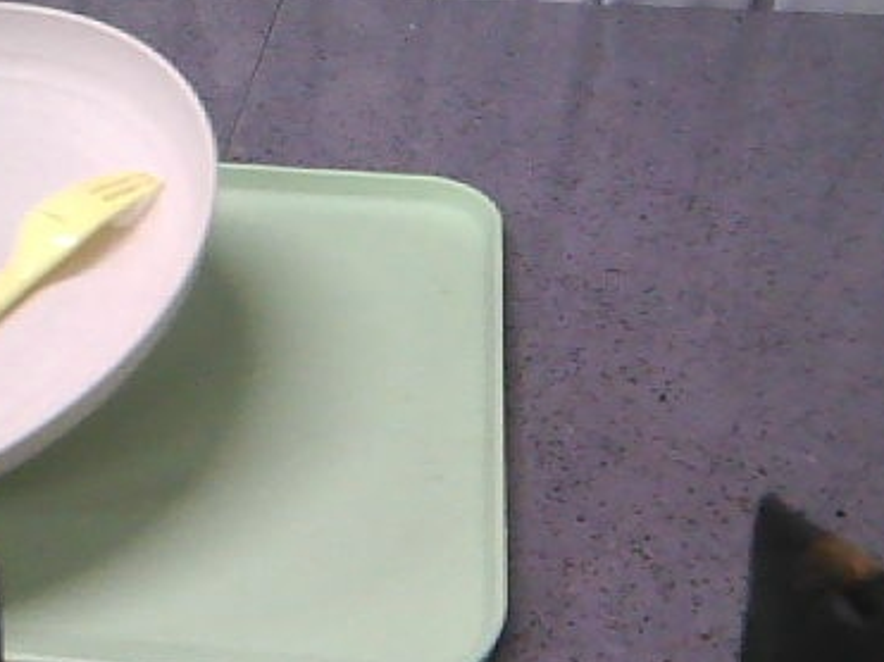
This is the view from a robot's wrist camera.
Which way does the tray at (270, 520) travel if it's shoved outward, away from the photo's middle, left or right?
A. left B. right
A.

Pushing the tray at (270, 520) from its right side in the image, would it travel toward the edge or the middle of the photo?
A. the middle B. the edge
B.

